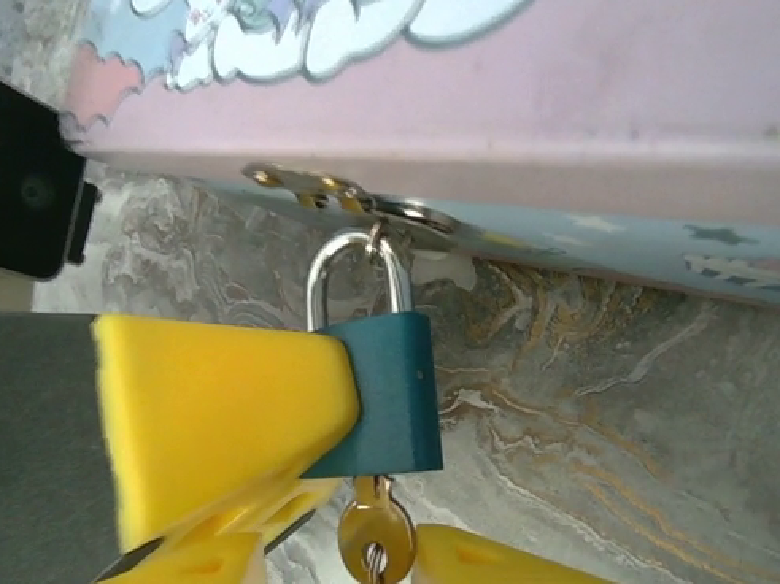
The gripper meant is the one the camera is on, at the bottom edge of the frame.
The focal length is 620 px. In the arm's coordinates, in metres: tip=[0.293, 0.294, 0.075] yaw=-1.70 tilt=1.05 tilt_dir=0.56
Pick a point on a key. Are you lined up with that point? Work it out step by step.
Key: pixel (377, 543)
Going straight down, the gripper lands at: (537, 541)
Offset right in the image ≈ 0.006 m (measured in the arm's xy plane; from this camera angle, the point appears left of the landing spot)
Offset up in the image ≈ 0.002 m
Image right, in the arm's axes = (cos(yaw), sin(yaw)) = (cos(-1.70), sin(-1.70)) = (-0.129, -0.992)
Image up, in the arm's axes = (-sin(yaw), cos(yaw)) = (0.992, -0.129)
Move = offset right * image right + offset up * image up = 0.006 * (-0.129, -0.992) + 0.002 * (0.992, -0.129) = (0.001, -0.006) m
Goal = tip + move = (0.293, 0.294) + (0.001, -0.006) = (0.294, 0.288) m
Distance to move = sqrt(0.001^2 + (-0.006)^2) = 0.006 m
Lined up (within 0.02 m)? 0.006 < 0.02, so yes
